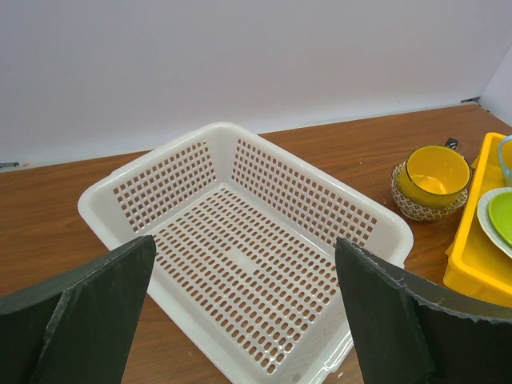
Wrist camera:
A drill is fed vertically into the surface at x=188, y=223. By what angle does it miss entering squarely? 1°.
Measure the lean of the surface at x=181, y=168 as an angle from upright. 16°.
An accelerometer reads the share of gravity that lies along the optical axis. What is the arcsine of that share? 45°.
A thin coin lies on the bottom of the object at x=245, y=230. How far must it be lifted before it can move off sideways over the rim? 10.1 cm.
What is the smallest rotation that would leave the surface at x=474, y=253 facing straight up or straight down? 2°.
